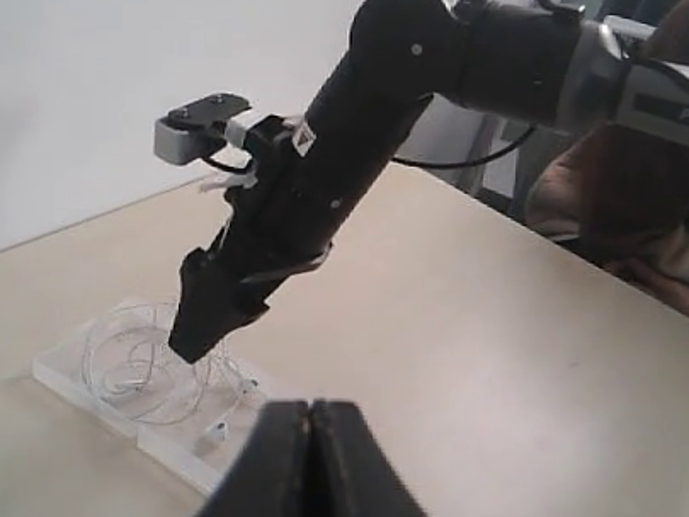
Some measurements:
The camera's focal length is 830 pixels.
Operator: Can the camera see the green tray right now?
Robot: no
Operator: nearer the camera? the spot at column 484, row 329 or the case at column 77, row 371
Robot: case at column 77, row 371
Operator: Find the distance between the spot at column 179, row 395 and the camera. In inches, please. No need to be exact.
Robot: 24
